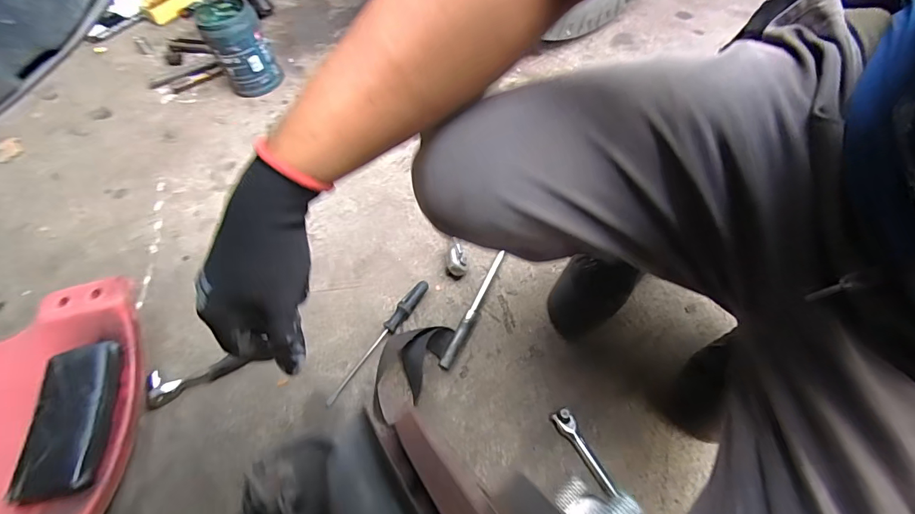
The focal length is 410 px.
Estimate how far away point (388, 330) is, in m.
0.665
